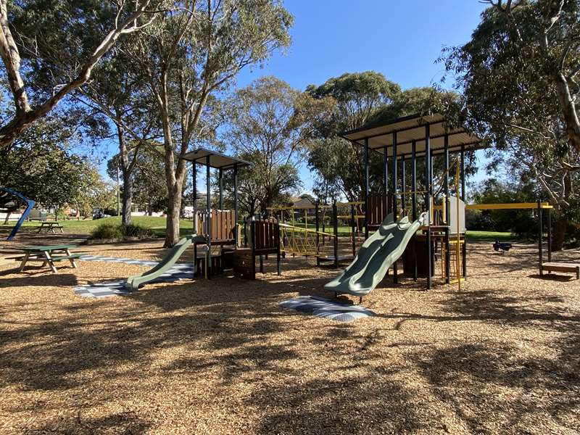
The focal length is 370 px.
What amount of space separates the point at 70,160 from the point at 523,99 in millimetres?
26192

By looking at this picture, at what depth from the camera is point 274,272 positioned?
1027 centimetres

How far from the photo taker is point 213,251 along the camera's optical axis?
491 inches

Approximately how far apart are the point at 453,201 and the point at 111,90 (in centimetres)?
1493

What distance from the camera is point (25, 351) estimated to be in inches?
165

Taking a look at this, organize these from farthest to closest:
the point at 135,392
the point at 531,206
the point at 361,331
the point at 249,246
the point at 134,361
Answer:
the point at 249,246
the point at 531,206
the point at 361,331
the point at 134,361
the point at 135,392

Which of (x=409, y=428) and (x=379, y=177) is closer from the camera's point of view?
(x=409, y=428)

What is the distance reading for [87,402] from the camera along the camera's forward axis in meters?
3.00

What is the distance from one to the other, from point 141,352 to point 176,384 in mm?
1040

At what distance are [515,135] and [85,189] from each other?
86.1ft

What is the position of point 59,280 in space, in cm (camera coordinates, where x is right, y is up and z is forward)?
(-555, -151, 894)

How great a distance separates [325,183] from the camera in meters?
30.7

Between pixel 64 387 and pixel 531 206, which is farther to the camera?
pixel 531 206

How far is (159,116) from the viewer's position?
21.0 meters

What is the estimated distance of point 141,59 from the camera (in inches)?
607

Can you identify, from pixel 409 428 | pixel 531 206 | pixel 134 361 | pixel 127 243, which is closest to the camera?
pixel 409 428

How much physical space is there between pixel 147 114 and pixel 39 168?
28.1ft

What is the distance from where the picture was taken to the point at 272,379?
339 cm

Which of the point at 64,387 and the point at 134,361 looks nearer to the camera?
the point at 64,387

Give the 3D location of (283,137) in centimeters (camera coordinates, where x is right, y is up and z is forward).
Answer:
(-47, 606, 2802)

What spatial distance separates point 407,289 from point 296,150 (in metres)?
22.1

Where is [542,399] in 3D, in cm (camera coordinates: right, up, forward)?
(204, -147, 299)

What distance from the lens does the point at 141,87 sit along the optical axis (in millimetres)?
19141
